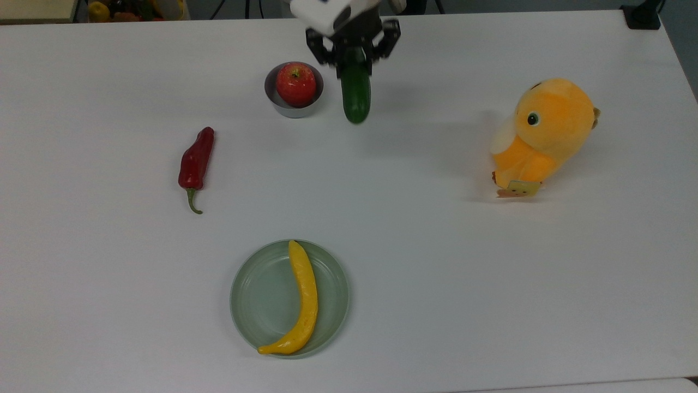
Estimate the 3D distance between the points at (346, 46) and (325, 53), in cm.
4.8
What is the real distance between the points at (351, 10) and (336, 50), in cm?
12.2
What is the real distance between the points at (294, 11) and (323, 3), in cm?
4.0
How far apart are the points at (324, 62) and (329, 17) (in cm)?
16.7
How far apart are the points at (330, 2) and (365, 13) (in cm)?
7.0
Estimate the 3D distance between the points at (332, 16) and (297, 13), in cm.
4.9
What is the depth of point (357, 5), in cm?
59.9
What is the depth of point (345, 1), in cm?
57.8
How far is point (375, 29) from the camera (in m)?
0.693
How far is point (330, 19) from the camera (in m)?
0.578
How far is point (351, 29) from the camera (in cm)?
65.2
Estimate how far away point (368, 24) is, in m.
0.653
